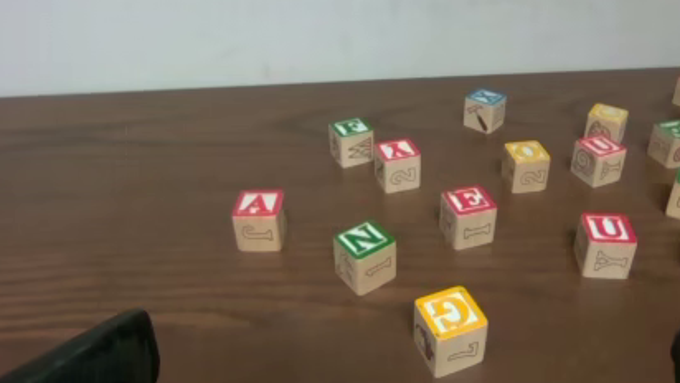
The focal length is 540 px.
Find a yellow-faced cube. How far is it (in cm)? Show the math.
Pixel: (449, 330)
Endpoints: (438, 293), (463, 368)
Span in pixels = sqrt((463 - 438)**2 + (368 - 293)**2) = 79 px
Actual span ~ 4.1 cm
Depth = focal length * actual span / span in pixels = 540 * 4.1 / 79 = 28.0 cm
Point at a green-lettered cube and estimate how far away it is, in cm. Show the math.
Pixel: (365, 243)
Endpoints: (335, 271), (395, 243)
Span in pixels = sqrt((395 - 335)**2 + (271 - 243)**2) = 66 px
Actual span ~ 4.4 cm
Depth = focal length * actual span / span in pixels = 540 * 4.4 / 66 = 36.0 cm
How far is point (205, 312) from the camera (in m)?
0.32
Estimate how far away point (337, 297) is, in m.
0.33
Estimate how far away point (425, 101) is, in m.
0.58
